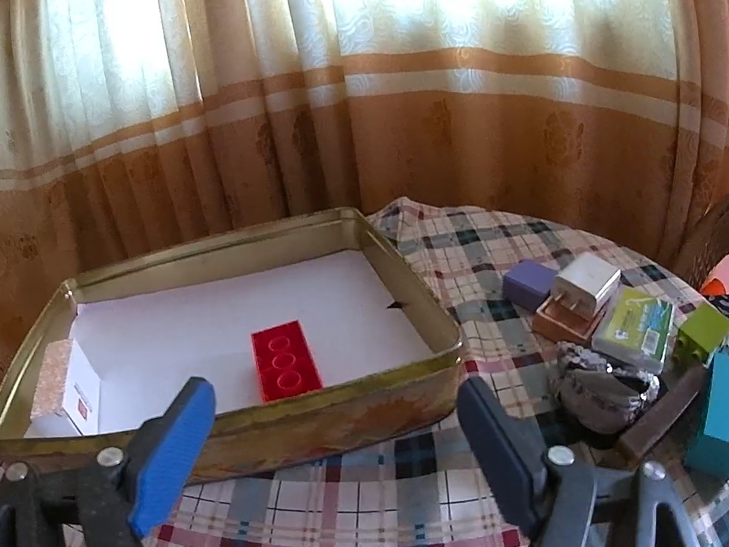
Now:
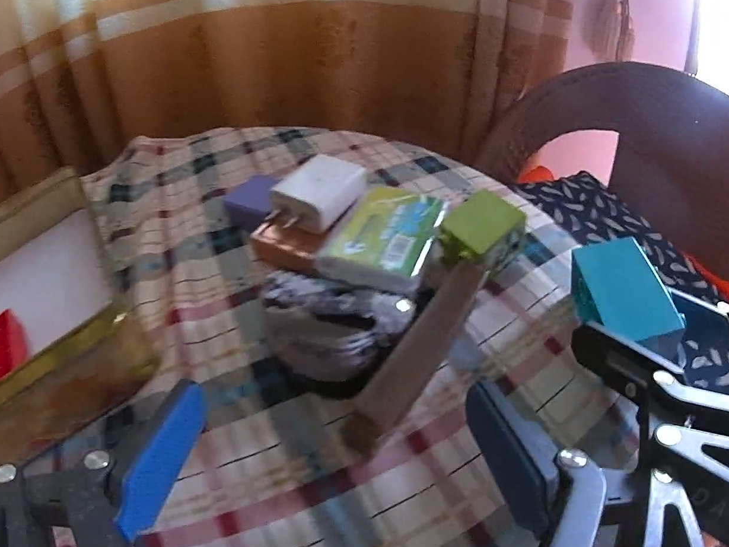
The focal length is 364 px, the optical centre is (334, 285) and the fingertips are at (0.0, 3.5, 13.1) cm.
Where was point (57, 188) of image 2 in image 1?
[334, 226]
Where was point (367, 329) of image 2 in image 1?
[640, 394]
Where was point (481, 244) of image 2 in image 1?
[709, 346]
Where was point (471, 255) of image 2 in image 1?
[701, 354]
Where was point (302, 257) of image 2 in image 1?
[576, 336]
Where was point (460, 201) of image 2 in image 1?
[677, 307]
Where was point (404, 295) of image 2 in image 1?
[655, 375]
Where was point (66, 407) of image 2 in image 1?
[370, 424]
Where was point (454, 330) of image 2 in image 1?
[688, 403]
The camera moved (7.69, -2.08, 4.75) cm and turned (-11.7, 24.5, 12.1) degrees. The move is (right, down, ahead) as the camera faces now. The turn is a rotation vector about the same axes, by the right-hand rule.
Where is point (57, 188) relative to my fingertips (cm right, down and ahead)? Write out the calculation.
In image 1: (334, 226)
Lens distortion: too large to triangulate
Depth ≈ 22.3 cm
Right of the camera ≈ -22.4 cm
Down from the camera ≈ -7.8 cm
Offset = (right, down, depth) - fingertips = (-22.4, -7.8, 22.3) - (0.0, 3.5, 13.1) = (-22.4, -11.3, 9.2) cm
Would the fingertips close on that exact spot? no
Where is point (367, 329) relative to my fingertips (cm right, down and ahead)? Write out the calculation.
In image 1: (640, 394)
Lens distortion: too large to triangulate
Depth ≈ 13.4 cm
Right of the camera = (x - centre x) × depth / focal length = (367 - 334) × 13.4 / 364 = 1.2 cm
Down from the camera = (y - centre y) × depth / focal length = (329 - 285) × 13.4 / 364 = 1.6 cm
Offset = (right, down, depth) - fingertips = (1.2, 1.6, 13.4) - (0.0, 3.5, 13.1) = (1.2, -1.9, 0.3) cm
Would the fingertips close on that exact spot? maybe
